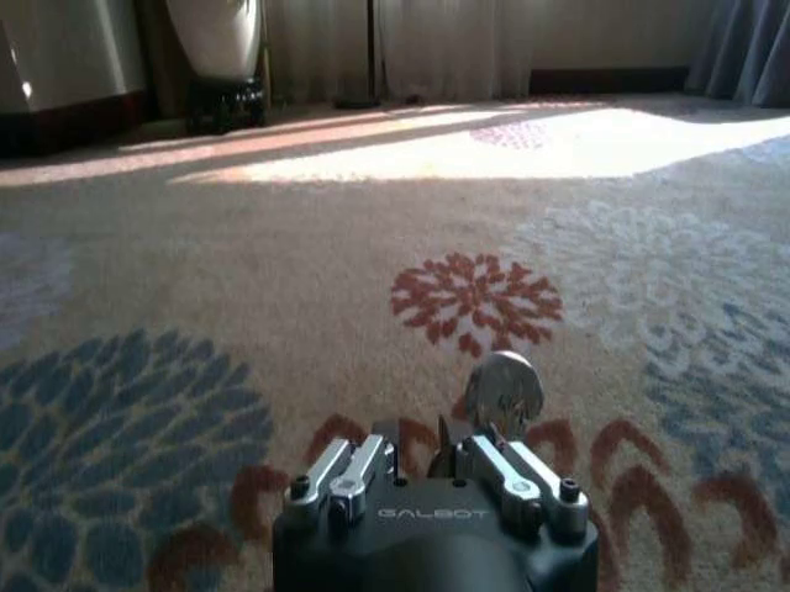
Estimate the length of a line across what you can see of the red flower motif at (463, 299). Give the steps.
Physical span ≈ 19.8 cm
Opposite edges: (395, 278), (551, 326)
Apparent span = √((551 − 395)² + (326 − 278)²) = 163 px
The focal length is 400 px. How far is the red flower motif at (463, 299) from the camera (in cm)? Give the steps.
Distance from the camera = focal length × physical span / apparent span = 400 × 19.8 / 163 = 48.6 cm
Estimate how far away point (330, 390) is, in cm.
36.7
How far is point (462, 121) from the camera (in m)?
1.452
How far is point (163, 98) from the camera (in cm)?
171.0
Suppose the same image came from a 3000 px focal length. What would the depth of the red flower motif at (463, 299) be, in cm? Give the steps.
Distance from the camera = focal length × physical span / apparent span = 3000 × 19.8 / 163 = 364.4 cm
